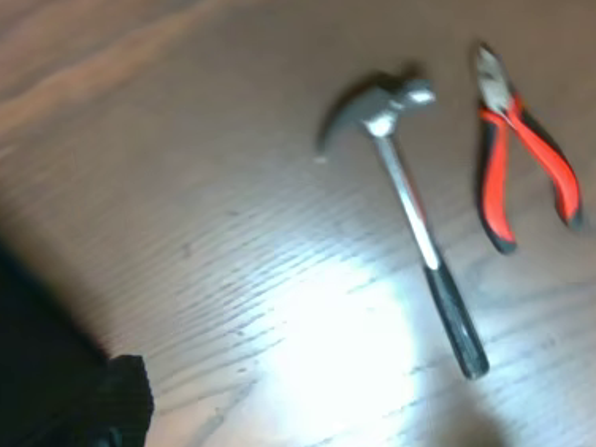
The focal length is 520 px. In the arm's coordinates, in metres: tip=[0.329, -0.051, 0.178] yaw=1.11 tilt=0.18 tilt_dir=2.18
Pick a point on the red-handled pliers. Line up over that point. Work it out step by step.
Red-handled pliers: pixel (504, 114)
Going straight down, the gripper lands at: (342, 181)
Gap right in the image: about 0.083 m
Gap up in the image: about 0.037 m
Image right, in the arm's axes = (cos(yaw), sin(yaw)) = (cos(1.11), sin(1.11)) = (0.445, 0.896)
Image up, in the arm's axes = (-sin(yaw), cos(yaw)) = (-0.896, 0.445)
Move = gap right * image right + gap up * image up = 0.083 * (0.445, 0.896) + 0.037 * (-0.896, 0.445) = (0.004, 0.091) m
Target = tip + move = (0.329, -0.051) + (0.004, 0.091) = (0.333, 0.040) m
Length of the move = sqrt(0.004^2 + 0.091^2) = 0.091 m
Lined up already (within 0.02 m)? 0.091 >= 0.02, so no
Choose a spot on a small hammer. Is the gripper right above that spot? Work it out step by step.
Small hammer: pixel (387, 95)
Going straight down, the gripper lands at: (342, 181)
Gap right in the image: about 0.022 m
Gap up in the image: about 0.046 m
Image right, in the arm's axes = (cos(yaw), sin(yaw)) = (cos(1.11), sin(1.11)) = (0.445, 0.896)
Image up, in the arm's axes = (-sin(yaw), cos(yaw)) = (-0.896, 0.445)
Move = gap right * image right + gap up * image up = 0.022 * (0.445, 0.896) + 0.046 * (-0.896, 0.445) = (-0.031, 0.040) m
Target = tip + move = (0.329, -0.051) + (-0.031, 0.040) = (0.298, -0.011) m
Length of the move = sqrt((-0.031)^2 + 0.040^2) = 0.051 m
Lined up (within 0.02 m)? 0.051 >= 0.02, so no
